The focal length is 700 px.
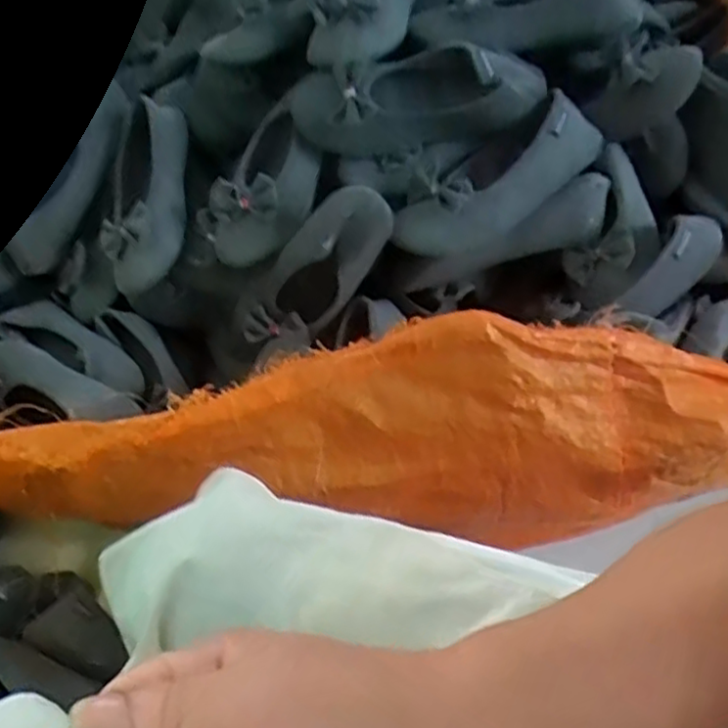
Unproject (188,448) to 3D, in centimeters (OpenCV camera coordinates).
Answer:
(-16.8, 8.1, 67.3)

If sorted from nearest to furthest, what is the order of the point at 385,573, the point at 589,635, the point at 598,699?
the point at 598,699
the point at 589,635
the point at 385,573

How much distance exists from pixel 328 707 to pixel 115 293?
723mm

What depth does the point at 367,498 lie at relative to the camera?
0.673m

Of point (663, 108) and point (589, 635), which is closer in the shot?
point (589, 635)

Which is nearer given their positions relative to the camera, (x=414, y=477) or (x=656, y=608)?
(x=656, y=608)

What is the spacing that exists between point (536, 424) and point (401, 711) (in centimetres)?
44.7

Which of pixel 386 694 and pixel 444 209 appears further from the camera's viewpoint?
pixel 444 209

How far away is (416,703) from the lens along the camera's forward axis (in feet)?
0.677

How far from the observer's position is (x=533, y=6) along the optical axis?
2.943ft

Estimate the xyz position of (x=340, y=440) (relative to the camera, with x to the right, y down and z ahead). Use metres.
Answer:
(-0.022, 0.071, 0.651)

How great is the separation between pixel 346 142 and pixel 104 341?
0.366 meters

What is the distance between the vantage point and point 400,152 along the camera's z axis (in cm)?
76.6

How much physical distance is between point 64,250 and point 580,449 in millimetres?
650

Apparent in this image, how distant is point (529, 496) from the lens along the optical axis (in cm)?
68.0

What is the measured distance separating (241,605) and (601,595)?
19.5cm

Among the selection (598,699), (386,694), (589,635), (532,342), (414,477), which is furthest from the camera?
(414,477)

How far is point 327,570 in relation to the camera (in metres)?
0.397

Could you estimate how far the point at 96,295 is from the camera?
0.865 m

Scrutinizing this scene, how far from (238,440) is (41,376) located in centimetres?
24.0

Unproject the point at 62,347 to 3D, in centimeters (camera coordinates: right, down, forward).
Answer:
(-35.8, -1.9, 83.3)

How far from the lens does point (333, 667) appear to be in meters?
0.212

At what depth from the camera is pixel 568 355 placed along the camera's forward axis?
1.994 ft
